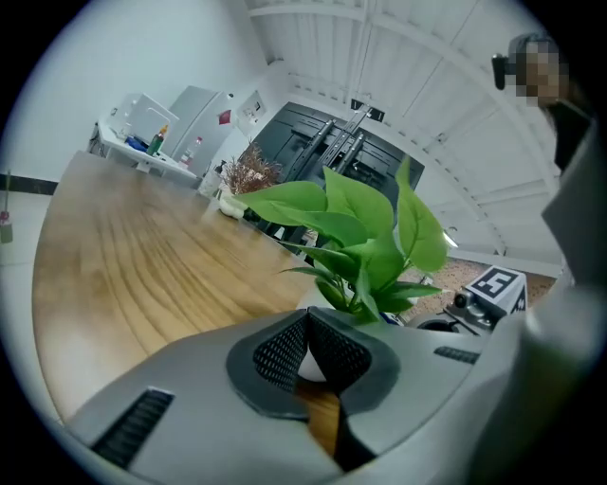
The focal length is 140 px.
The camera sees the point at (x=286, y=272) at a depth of 0.349 m.
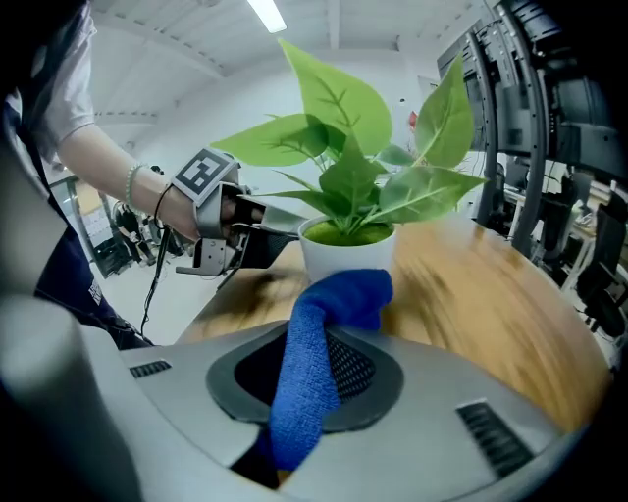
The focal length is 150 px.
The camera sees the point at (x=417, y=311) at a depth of 0.135 m.
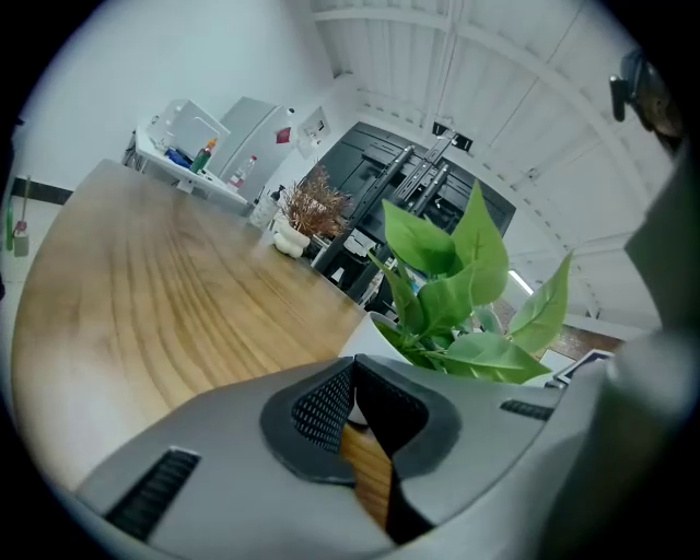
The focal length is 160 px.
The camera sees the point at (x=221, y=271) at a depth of 0.188 m.
